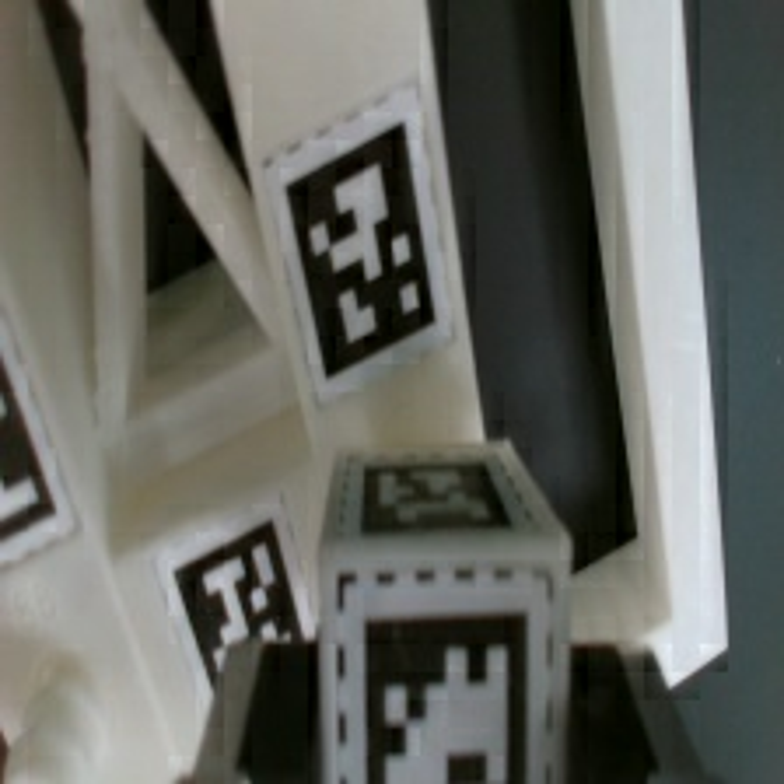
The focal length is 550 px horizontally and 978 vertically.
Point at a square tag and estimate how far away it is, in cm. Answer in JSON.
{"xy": [355, 215], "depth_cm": 8.8}
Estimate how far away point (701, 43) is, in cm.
18.4
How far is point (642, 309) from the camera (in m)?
0.173
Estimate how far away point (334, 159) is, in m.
0.086
